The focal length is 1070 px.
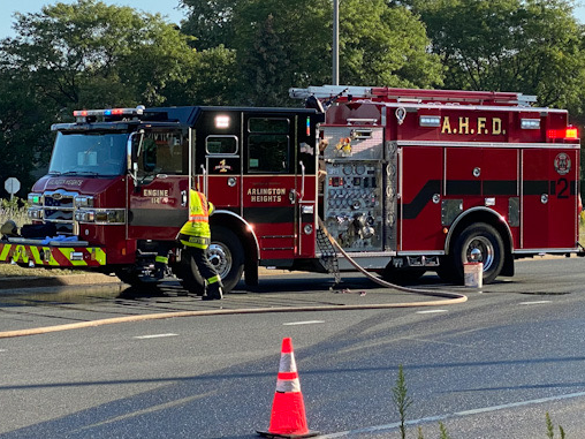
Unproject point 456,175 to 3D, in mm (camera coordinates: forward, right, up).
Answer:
(18176, 2764, 738)

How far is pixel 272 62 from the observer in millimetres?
62186

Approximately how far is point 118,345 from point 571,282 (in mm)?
10480

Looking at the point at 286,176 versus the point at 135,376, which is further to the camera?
the point at 286,176

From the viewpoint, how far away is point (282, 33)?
6277cm

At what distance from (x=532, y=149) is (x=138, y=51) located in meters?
51.5

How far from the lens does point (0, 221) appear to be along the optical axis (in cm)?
2138

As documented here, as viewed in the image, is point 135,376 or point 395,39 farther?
point 395,39

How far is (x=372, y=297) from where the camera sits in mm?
16431

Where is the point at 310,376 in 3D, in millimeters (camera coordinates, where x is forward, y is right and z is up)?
(9528, 158, -1391)

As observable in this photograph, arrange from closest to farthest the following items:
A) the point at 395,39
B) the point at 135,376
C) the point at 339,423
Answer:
the point at 339,423 < the point at 135,376 < the point at 395,39

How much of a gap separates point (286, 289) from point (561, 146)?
5597 mm

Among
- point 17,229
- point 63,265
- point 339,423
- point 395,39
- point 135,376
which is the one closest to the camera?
point 339,423

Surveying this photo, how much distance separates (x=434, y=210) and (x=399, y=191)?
76 cm

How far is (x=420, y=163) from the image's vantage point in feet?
58.6

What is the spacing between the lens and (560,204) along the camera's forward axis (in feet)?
62.9

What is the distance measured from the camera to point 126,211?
15539 mm

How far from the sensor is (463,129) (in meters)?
18.3

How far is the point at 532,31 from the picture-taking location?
67.8 meters

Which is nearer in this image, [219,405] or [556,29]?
[219,405]

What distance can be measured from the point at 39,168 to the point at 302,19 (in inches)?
900

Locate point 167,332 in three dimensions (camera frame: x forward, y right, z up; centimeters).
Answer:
(1221, -143, -129)

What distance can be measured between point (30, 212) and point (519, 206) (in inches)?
328
